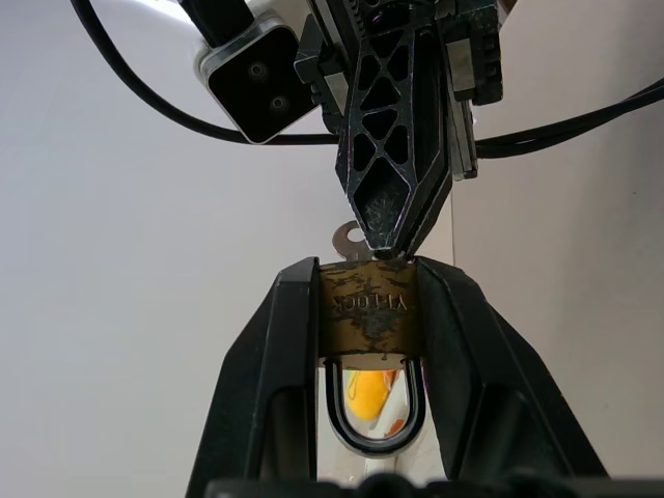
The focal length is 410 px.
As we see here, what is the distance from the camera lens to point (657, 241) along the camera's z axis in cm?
20.1

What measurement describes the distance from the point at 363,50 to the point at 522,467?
110mm

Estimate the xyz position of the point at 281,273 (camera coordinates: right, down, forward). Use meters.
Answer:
(-0.011, 0.005, 0.089)

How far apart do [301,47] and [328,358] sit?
10.9 centimetres

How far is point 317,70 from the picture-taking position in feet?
0.45

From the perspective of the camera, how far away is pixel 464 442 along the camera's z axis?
0.07 m

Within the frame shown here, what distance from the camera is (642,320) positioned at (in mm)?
194

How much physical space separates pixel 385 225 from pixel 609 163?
0.755 feet

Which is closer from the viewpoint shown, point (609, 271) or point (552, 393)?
point (552, 393)

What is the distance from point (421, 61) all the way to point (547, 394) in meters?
0.09

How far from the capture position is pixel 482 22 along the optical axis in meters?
0.11

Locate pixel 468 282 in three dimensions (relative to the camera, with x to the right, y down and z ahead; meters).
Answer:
(0.027, 0.007, 0.081)

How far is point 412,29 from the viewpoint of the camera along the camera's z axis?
114mm

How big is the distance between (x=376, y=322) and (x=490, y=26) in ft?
0.30

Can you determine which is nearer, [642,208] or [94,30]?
[94,30]

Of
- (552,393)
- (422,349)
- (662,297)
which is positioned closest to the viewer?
(552,393)

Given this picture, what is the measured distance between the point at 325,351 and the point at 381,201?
0.04m

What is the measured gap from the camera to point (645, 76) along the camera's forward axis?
249mm

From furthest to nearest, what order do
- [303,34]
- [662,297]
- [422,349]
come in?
1. [662,297]
2. [303,34]
3. [422,349]

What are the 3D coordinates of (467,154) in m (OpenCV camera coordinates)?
(0.050, -0.035, 0.150)

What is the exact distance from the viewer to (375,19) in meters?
0.12

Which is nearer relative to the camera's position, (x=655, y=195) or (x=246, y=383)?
(x=246, y=383)

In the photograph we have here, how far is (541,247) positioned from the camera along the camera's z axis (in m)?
0.30
